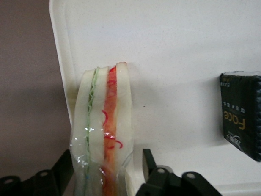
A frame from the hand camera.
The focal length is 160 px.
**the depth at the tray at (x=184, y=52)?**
About 17.5cm.

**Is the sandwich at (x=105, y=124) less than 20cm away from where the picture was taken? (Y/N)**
Y

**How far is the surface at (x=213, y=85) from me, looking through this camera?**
Its depth is about 17.9cm.

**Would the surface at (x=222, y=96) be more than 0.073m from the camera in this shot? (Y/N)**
Y

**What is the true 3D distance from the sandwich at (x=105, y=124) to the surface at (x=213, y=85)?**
Close to 12.6cm.

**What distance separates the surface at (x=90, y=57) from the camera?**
About 17.8cm from the camera.

